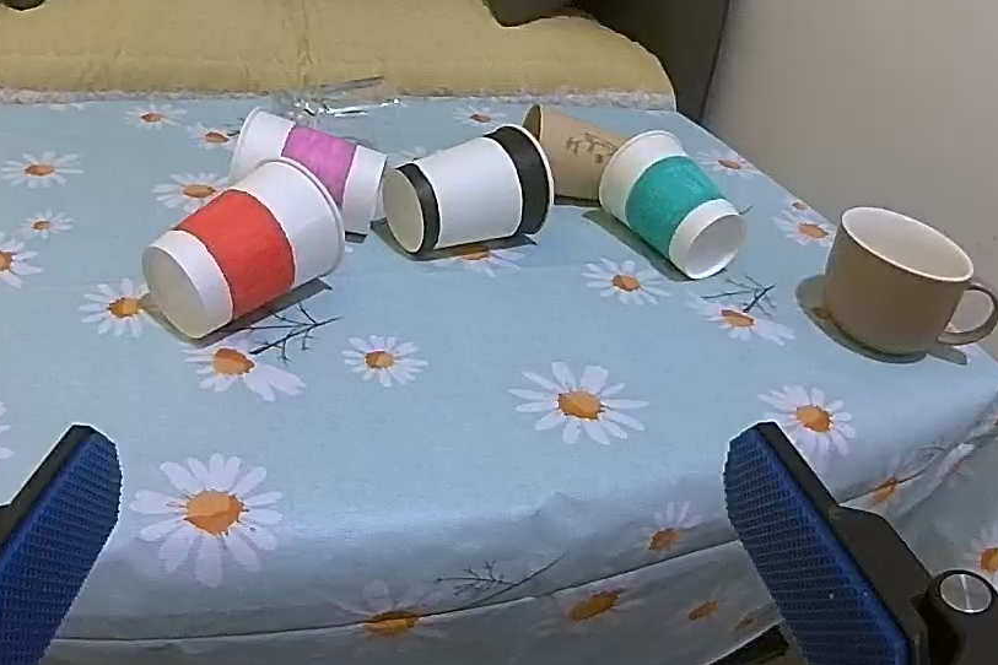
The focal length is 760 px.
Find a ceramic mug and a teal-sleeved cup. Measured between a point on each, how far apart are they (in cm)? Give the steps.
Ceramic mug: pixel (897, 279), depth ≈ 39.5 cm
Teal-sleeved cup: pixel (658, 190), depth ≈ 49.4 cm
Offset in the image plane ≈ 14.0 cm
Depth offset = 49.4 − 39.5 = 9.9 cm
Distance = √(offset in the image plane² + depth offset²) = √(14.0² + 9.9²) = 17.1 cm
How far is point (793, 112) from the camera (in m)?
1.017
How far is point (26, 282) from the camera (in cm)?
39.7
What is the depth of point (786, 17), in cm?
101.6
